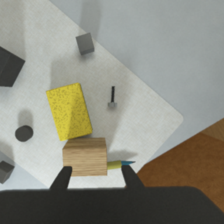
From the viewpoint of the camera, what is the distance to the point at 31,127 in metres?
0.340

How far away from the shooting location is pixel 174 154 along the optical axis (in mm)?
976

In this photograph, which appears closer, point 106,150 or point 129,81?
point 106,150

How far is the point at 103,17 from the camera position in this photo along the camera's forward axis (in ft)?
1.081

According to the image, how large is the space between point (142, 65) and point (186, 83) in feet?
0.315

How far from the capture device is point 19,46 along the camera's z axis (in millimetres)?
321

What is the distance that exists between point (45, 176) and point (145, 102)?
0.265 meters

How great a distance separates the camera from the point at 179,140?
37.0 centimetres

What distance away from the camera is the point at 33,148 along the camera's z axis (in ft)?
1.133

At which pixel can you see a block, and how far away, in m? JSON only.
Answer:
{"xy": [85, 156], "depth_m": 0.285}

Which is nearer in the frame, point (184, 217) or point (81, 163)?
point (184, 217)

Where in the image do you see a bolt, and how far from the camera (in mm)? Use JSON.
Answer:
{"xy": [112, 98], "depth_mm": 335}

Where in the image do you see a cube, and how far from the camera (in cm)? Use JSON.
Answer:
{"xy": [85, 43], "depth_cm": 30.5}

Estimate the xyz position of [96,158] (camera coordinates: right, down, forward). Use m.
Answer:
(-0.028, 0.079, 0.287)

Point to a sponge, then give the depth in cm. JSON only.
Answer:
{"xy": [69, 111], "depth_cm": 31.6}

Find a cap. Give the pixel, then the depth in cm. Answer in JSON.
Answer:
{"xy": [24, 133], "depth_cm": 32.3}

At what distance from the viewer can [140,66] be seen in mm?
346

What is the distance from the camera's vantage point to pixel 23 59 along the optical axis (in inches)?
12.76

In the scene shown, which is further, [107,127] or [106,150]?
[107,127]

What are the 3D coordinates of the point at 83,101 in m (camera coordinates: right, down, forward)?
(-0.054, -0.019, 0.317)

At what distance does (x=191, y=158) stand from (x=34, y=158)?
2.514 feet

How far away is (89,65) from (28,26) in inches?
5.53
